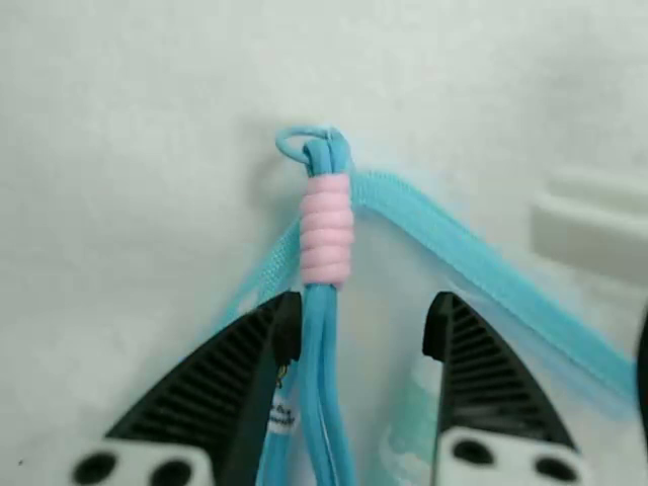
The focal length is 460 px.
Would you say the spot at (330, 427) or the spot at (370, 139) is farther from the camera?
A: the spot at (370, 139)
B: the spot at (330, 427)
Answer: A
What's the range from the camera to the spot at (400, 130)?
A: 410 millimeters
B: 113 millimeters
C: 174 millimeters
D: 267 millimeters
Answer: C
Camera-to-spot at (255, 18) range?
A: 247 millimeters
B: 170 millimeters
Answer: B
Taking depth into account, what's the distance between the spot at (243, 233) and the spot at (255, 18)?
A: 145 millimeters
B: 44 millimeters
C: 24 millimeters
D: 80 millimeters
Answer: D
